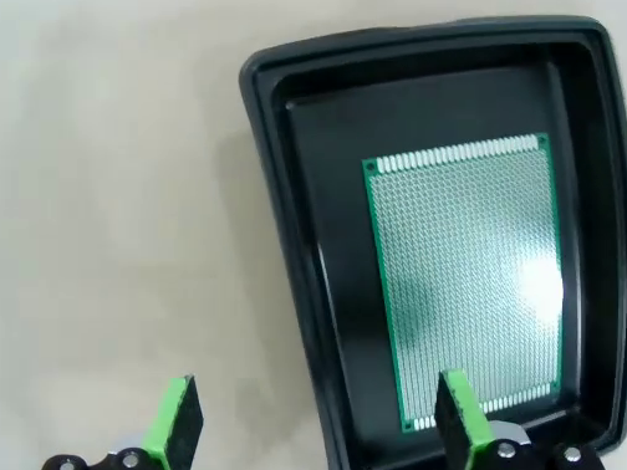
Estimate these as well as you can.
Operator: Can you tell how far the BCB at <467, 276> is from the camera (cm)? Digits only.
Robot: 17.8
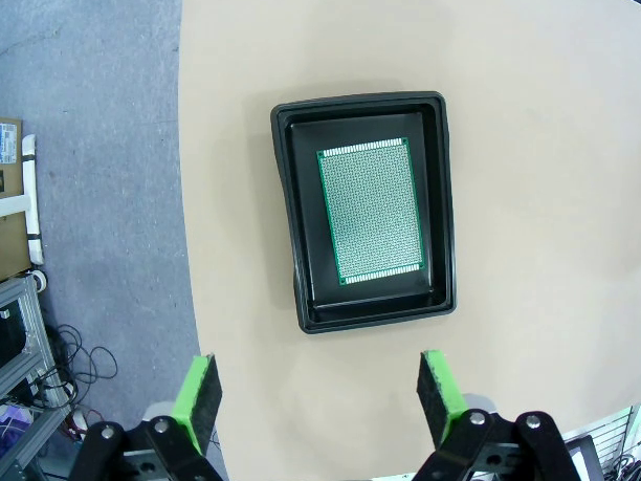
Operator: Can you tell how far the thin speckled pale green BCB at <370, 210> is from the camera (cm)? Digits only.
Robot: 32.5
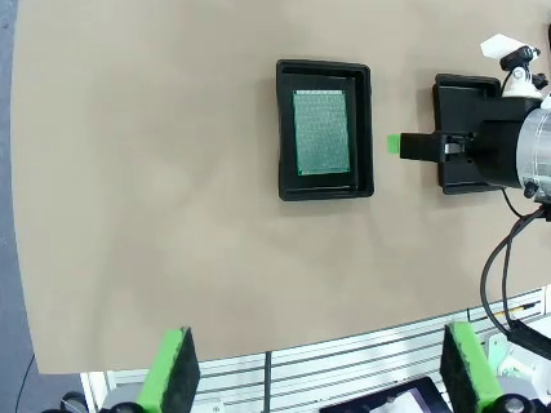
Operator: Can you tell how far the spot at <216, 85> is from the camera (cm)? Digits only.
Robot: 60.8
